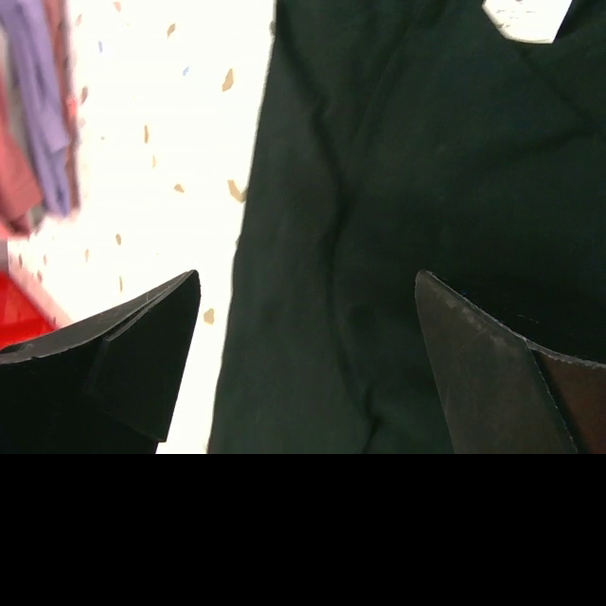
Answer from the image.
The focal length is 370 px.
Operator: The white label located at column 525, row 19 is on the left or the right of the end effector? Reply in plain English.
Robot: From what I can see, right.
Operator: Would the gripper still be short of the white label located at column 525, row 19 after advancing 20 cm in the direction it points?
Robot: No
